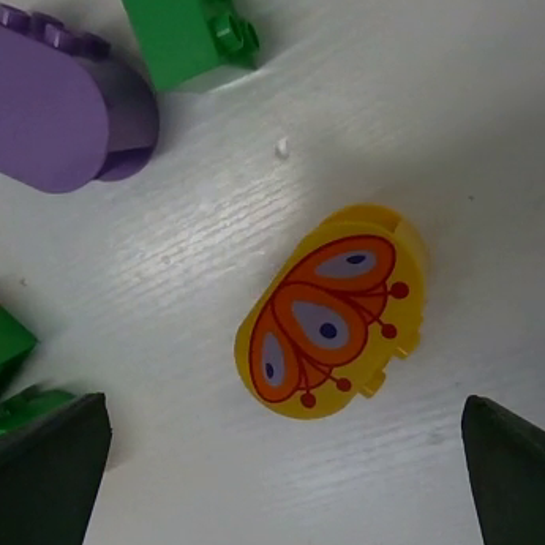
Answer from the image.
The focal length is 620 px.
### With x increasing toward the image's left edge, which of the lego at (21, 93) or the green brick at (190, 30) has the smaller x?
The green brick

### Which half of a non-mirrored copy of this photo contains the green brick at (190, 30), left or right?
Left

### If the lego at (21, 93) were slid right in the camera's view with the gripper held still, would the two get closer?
Yes

